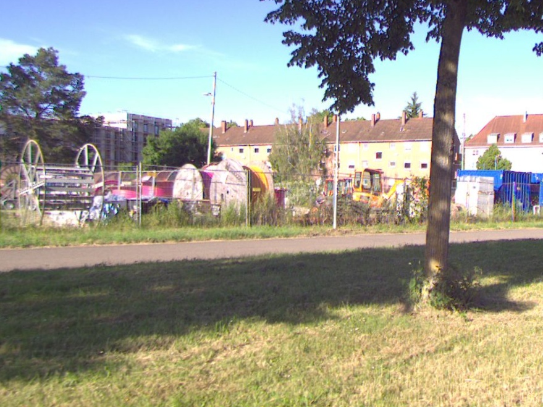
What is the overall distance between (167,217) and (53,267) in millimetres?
8189

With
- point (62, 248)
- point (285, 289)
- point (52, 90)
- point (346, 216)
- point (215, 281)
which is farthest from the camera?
point (52, 90)

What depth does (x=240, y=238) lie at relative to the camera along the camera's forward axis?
16.4m

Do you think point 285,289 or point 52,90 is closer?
point 285,289

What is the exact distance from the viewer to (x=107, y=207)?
1934cm

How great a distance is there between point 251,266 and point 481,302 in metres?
4.11

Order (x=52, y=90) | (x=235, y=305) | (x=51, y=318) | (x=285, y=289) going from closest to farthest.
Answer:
(x=51, y=318) < (x=235, y=305) < (x=285, y=289) < (x=52, y=90)

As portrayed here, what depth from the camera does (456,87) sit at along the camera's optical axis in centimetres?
790

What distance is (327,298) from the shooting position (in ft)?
27.3

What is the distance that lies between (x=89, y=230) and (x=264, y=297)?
8.78 m

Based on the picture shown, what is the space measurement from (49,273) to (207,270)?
7.78 feet

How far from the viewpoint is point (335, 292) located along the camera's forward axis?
8.64 meters

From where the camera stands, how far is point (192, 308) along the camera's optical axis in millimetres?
7708

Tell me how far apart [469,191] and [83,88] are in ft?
183

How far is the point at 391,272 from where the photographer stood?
1020 cm

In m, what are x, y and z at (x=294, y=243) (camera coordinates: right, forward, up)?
(0.61, 15.49, -0.97)

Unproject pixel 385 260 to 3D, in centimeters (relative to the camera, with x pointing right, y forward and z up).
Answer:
(218, 1153, -105)

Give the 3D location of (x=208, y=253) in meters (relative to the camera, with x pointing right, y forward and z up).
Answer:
(-1.31, 13.29, -1.02)

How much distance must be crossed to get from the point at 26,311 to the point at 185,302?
1.82 meters

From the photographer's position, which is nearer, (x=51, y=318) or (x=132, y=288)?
(x=51, y=318)

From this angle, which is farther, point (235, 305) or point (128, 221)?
point (128, 221)

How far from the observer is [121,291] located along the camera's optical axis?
863 cm

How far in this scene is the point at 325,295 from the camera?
27.8 feet
